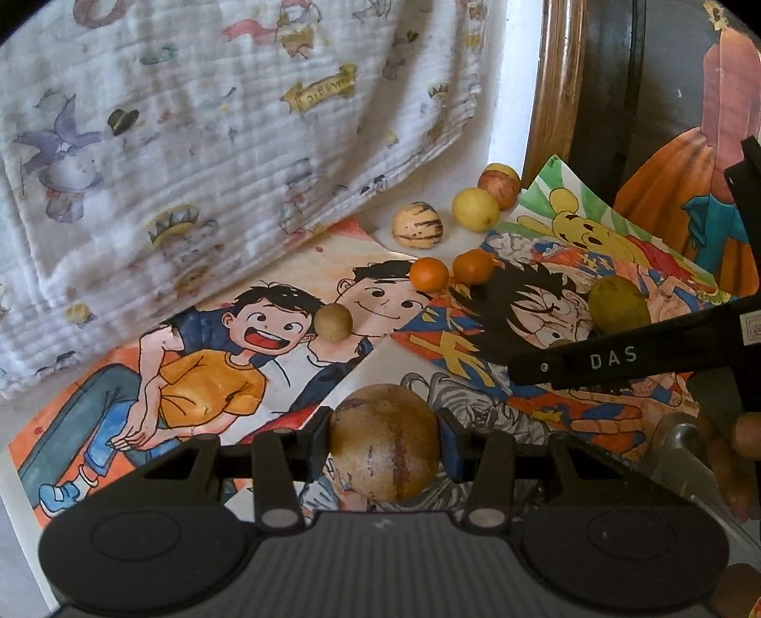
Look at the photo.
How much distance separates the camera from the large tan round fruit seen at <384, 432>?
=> roughly 122 millimetres
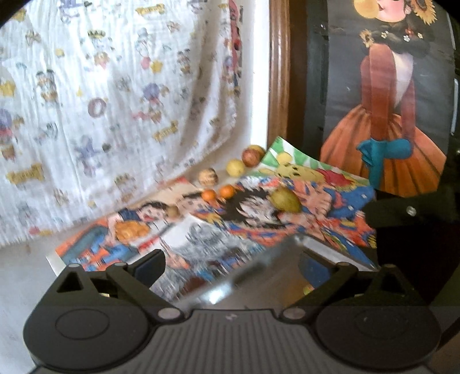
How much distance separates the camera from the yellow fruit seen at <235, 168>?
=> roughly 621 millimetres
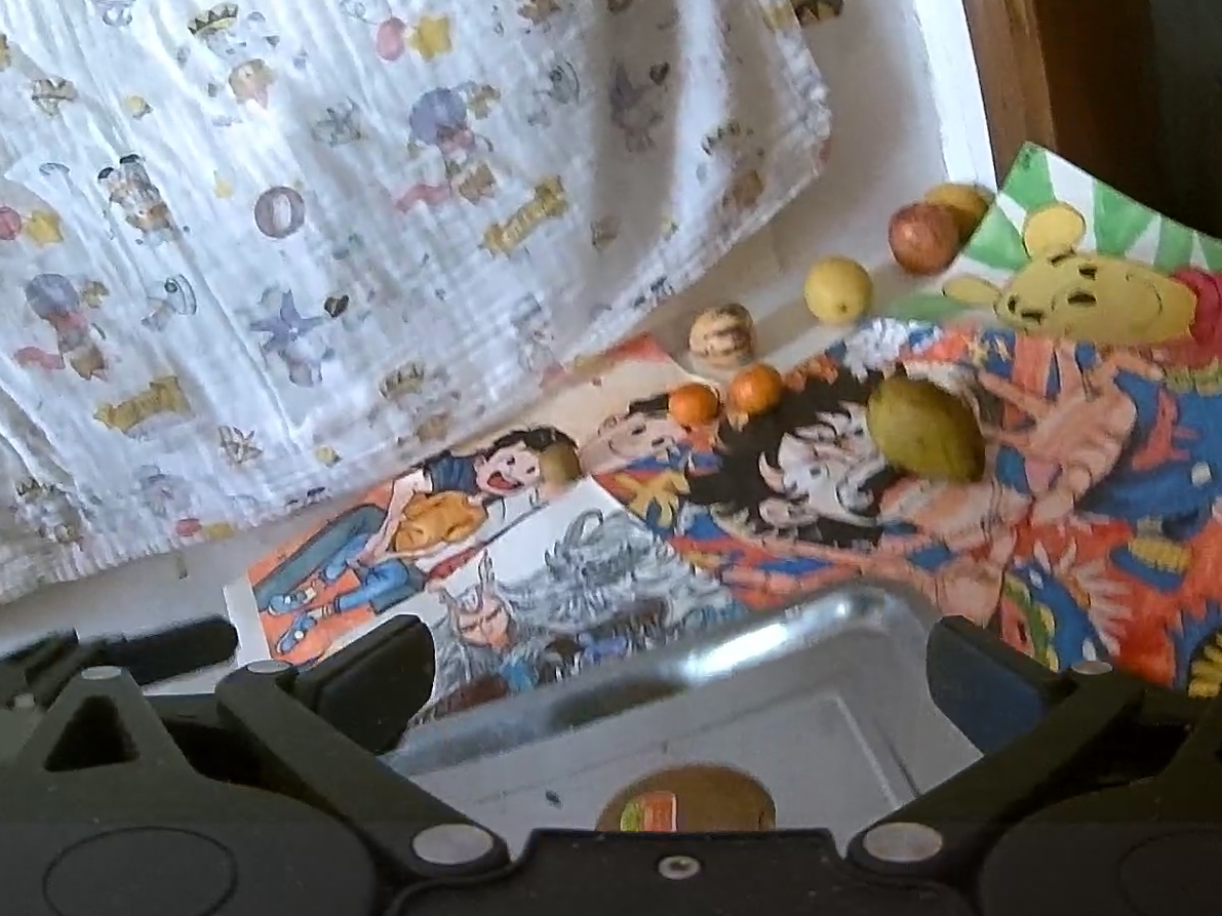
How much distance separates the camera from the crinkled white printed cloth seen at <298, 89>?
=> roughly 423 millimetres
